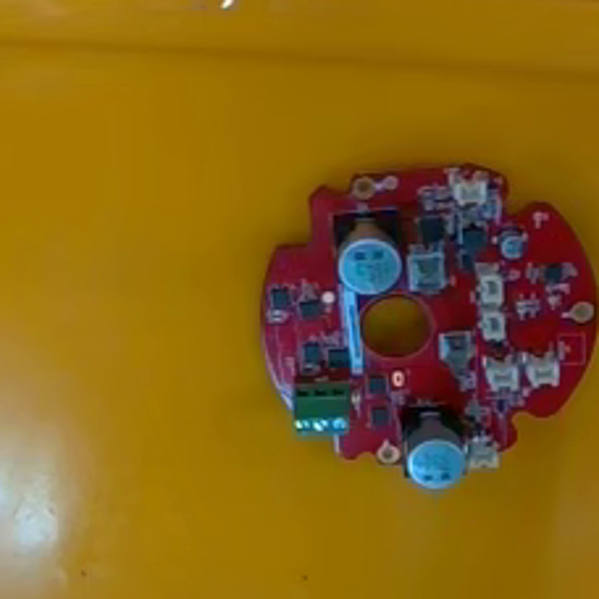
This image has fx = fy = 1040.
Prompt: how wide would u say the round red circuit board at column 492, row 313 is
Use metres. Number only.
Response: 0.089

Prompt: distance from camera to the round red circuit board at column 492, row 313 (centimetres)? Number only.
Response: 27.3

